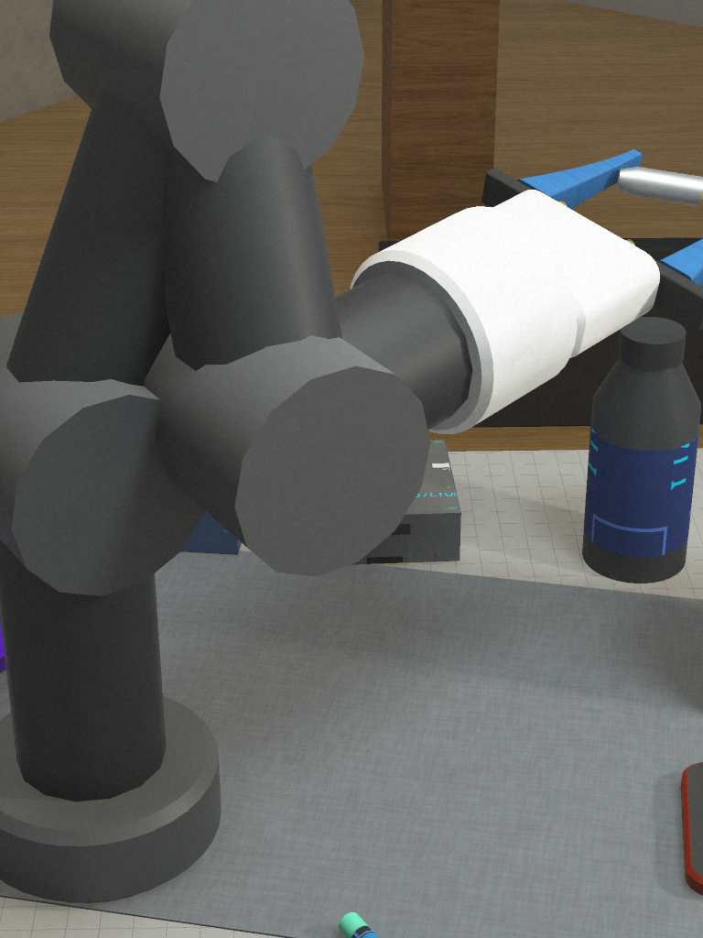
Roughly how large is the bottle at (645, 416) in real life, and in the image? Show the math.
Real span: about 12.8 cm
Edge pixels: (632, 583), (653, 317)
Span in pixels = sqrt((653 - 632)^2 + (583 - 317)^2) = 267 px
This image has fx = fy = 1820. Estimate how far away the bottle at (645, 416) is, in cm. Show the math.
Depth = focal length * real span / span in pixels = 1820 * 12.8 / 267 = 87.3 cm
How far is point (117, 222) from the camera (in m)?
0.587
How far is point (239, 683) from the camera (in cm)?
79.9
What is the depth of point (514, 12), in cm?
431.6
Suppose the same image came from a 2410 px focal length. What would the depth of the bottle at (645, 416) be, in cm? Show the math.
Depth = focal length * real span / span in pixels = 2410 * 12.8 / 267 = 115.5 cm
